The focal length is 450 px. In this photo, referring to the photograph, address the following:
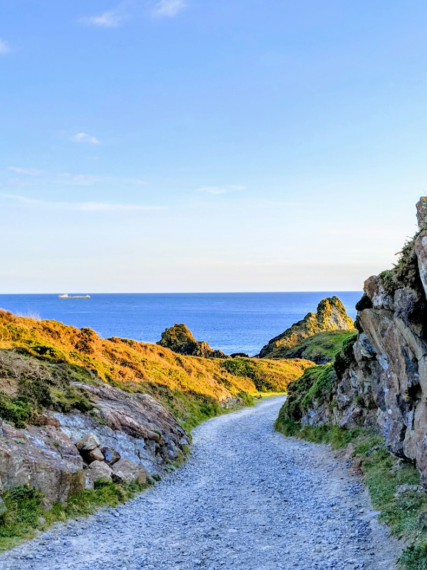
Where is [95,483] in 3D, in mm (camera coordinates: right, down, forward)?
(-4915, 8312, 18281)

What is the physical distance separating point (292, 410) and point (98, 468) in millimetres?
21913

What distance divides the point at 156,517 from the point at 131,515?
97 centimetres

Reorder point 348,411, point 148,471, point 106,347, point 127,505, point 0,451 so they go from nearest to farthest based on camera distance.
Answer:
1. point 0,451
2. point 127,505
3. point 148,471
4. point 348,411
5. point 106,347

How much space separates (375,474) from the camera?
17.9 meters

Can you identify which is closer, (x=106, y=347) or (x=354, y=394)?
(x=354, y=394)

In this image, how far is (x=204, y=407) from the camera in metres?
47.1

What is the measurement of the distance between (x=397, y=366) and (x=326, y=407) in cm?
1639

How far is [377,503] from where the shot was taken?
1530cm

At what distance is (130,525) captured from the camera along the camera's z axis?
624 inches

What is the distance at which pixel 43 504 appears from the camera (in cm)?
1515

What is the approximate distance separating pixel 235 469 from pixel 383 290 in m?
13.4

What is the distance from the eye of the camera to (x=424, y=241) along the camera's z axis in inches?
484

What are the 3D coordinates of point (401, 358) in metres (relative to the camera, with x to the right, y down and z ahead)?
(7.06, 2.80, 16.41)

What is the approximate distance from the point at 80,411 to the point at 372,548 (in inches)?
594

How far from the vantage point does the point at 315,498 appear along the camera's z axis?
18.1m

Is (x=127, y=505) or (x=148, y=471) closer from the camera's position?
(x=127, y=505)

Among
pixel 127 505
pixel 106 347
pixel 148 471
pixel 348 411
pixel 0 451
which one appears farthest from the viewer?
pixel 106 347

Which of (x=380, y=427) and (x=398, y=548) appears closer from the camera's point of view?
(x=398, y=548)

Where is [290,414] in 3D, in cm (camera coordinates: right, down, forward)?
(664, 1119, 3750)

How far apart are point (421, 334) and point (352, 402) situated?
584 inches

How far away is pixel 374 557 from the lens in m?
11.8

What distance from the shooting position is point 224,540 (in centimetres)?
1427
